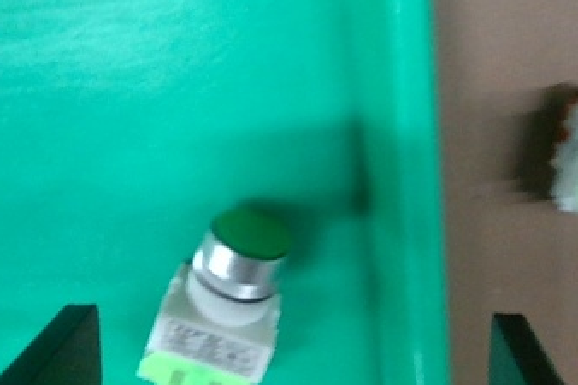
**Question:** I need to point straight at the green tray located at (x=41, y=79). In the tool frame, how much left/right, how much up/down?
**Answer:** Left by 0.082 m, up by 0.065 m.

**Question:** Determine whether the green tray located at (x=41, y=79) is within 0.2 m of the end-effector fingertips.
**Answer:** Yes.

